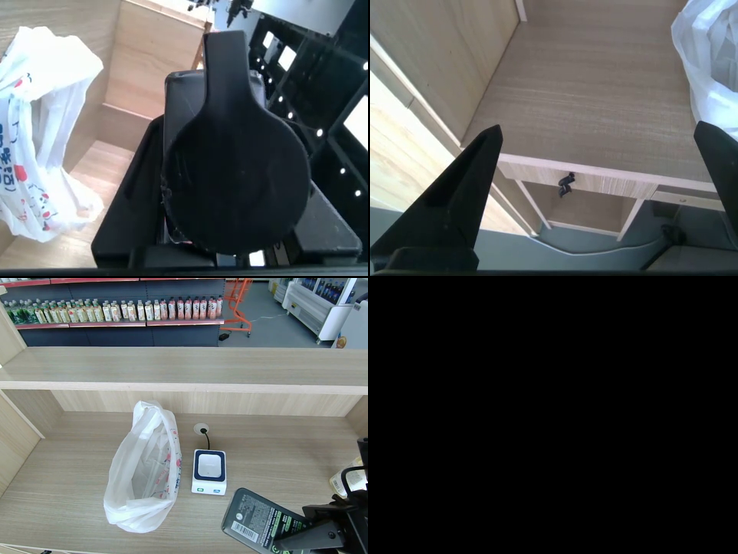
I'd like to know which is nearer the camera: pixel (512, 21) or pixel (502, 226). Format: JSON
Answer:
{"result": "pixel (512, 21)"}
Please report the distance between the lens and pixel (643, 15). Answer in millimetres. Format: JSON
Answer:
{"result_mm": 505}
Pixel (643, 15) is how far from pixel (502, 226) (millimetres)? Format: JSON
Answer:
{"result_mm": 687}
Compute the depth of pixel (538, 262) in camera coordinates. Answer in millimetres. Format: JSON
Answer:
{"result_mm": 873}
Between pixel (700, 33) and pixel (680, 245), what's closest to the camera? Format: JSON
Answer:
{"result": "pixel (700, 33)"}
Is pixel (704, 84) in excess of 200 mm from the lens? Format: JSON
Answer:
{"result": true}
